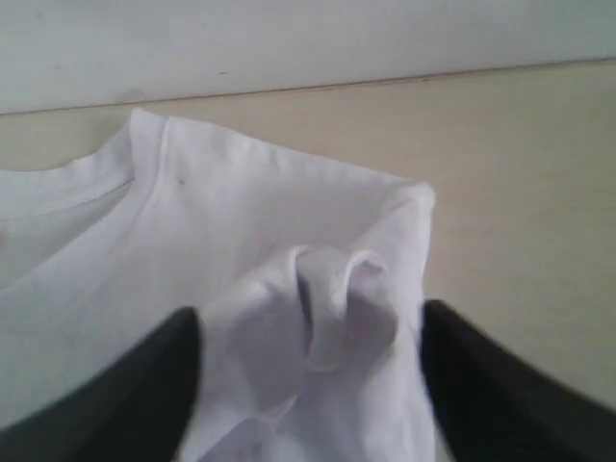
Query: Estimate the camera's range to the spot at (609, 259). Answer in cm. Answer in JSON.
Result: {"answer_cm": 14.3}
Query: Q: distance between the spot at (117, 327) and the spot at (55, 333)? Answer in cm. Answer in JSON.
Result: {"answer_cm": 3.1}
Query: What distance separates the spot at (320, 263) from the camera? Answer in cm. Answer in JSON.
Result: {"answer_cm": 13.2}
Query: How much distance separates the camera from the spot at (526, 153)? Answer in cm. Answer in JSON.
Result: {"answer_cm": 15.9}
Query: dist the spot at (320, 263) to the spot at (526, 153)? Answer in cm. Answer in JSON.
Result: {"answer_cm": 8.1}
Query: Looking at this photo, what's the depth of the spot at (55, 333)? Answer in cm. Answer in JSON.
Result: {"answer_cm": 20.3}
